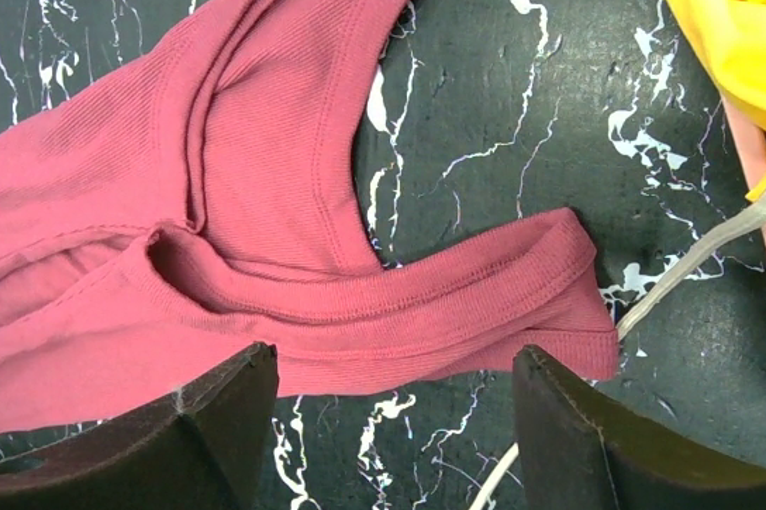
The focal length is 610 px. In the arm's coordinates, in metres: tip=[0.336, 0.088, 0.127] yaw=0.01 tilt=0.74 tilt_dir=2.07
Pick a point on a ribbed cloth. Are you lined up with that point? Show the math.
Ribbed cloth: at (137, 238)
Going straight down, the gripper lands at: (499, 274)
Offset right in the picture ≈ -0.173 m
Offset up in the picture ≈ 0.006 m
Picture right, in the arm's axes = (cos(yaw), sin(yaw)) = (cos(0.01), sin(0.01)) = (1.000, 0.010)
Picture up, in the arm's axes = (-sin(yaw), cos(yaw)) = (-0.010, 1.000)
Move = offset right × picture right + offset up × picture up = -0.173 × (1.000, 0.010) + 0.006 × (-0.010, 1.000) = (-0.173, 0.004) m
Goal = tip + move = (0.336, 0.088) + (-0.173, 0.004) = (0.163, 0.092) m
Distance to move = √((-0.173)² + 0.004²) = 0.173 m
Lined up (within 0.02 m)? 0.173 ≥ 0.02, so no
